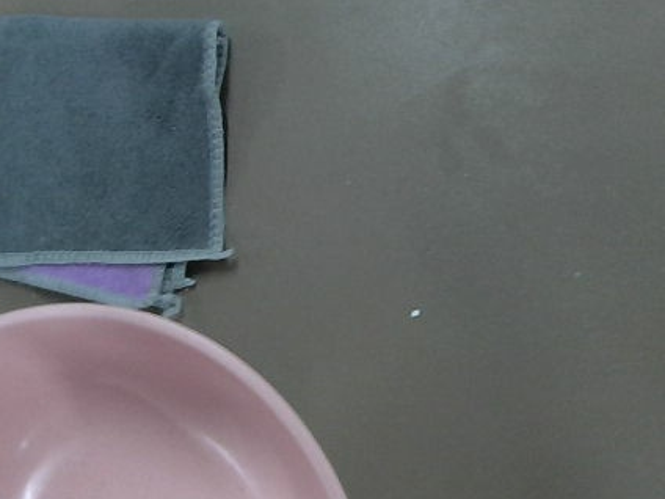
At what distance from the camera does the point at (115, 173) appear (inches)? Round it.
12 in
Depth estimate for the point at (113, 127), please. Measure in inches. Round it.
13 in
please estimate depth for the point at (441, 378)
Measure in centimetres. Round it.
28 cm
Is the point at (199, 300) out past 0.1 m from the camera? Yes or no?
yes
